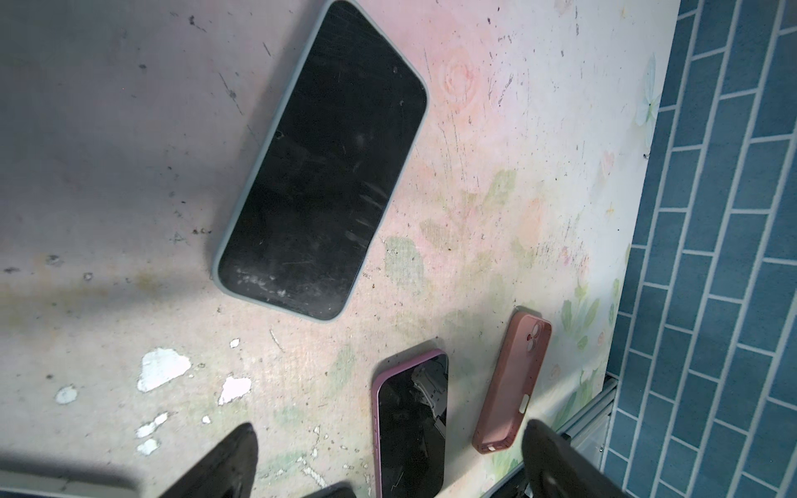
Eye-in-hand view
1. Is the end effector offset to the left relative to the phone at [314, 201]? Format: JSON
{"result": false}
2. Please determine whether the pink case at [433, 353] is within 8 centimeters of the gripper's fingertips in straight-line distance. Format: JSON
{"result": false}
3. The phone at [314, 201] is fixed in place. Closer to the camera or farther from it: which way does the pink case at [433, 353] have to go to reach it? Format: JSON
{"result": "closer"}
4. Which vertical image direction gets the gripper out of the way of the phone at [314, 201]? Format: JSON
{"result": "down"}
